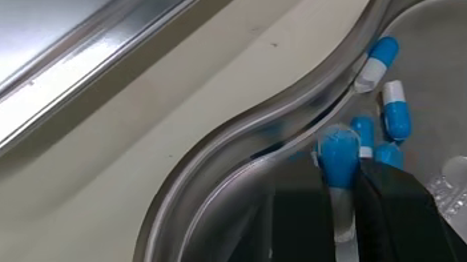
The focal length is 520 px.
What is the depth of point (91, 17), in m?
0.175
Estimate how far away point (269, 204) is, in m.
0.078
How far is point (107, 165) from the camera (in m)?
0.156
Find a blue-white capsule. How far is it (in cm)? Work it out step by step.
Pixel: (395, 109)
Edge pixels: (390, 82), (401, 140)
Apparent span = sqrt((401 - 390)^2 + (140 - 82)^2) = 59 px
Actual span: about 1.9 cm
Distance = focal length * actual span / apparent span = 520 * 1.9 / 59 = 16.7 cm
